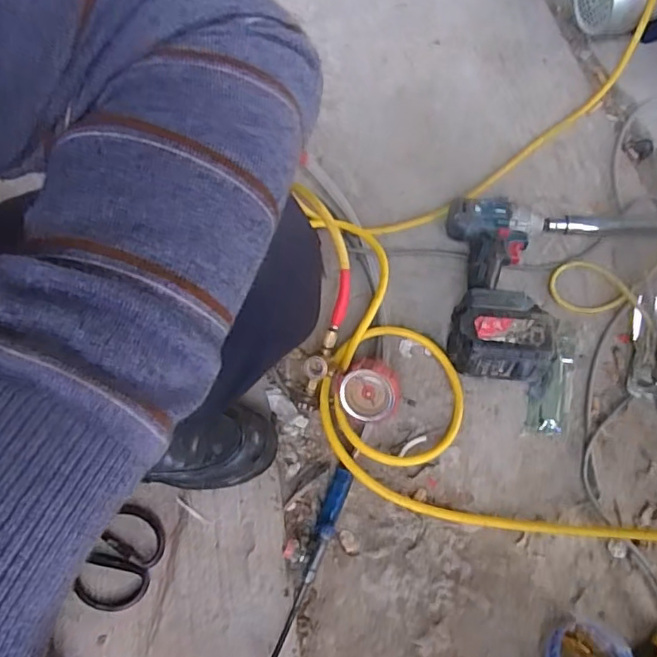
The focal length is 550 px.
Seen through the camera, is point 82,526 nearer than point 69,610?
Yes

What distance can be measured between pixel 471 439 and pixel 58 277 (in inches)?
23.40

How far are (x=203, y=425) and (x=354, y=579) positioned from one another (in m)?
0.24

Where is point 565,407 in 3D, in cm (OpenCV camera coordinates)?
(29.8, 9.9, 68.0)

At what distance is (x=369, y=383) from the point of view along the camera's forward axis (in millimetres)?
631

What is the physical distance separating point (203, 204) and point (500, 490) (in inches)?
22.86

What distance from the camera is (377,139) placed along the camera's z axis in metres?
0.90

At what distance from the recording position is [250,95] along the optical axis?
184mm

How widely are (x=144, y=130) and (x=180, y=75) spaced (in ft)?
0.07

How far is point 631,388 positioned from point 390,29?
29.89 inches

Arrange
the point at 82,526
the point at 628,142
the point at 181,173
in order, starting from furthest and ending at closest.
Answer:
the point at 628,142
the point at 181,173
the point at 82,526

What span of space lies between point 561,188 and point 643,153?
0.15m

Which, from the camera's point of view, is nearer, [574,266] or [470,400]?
[470,400]

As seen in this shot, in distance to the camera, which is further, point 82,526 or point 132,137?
point 132,137

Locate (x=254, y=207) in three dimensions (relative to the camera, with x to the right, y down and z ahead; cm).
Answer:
(-2.4, -3.9, 18.1)

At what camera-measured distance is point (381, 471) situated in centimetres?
65.1

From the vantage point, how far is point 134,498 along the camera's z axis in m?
0.64

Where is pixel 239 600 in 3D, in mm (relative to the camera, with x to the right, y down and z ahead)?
(-96, 294, 586)

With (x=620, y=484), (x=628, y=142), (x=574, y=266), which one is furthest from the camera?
(x=628, y=142)

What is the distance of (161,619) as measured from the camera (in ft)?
1.90

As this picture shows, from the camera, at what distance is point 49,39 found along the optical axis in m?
0.17

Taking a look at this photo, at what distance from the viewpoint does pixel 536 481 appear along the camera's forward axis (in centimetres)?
64.4

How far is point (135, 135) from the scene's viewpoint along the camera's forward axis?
6.74 inches
